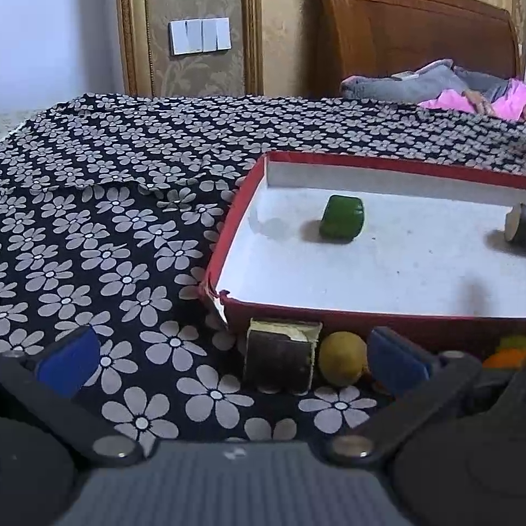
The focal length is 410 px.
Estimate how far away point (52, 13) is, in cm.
80.9
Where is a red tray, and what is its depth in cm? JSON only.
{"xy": [437, 326], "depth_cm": 18.9}
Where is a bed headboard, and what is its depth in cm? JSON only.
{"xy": [404, 30], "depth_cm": 129.9}
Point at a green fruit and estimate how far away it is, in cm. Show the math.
Location: (342, 217)
Edge pixels: (339, 243), (345, 196)
Span in the image = √((345 − 339)² + (243 − 196)²) = 47 px
True span ≈ 3.5 cm
Depth = focal length × true span / span in the image = 410 × 3.5 / 47 = 30.5 cm
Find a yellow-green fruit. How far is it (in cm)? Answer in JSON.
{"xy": [342, 358], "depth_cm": 18.9}
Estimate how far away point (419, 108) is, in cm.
60.6
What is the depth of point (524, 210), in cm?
27.0
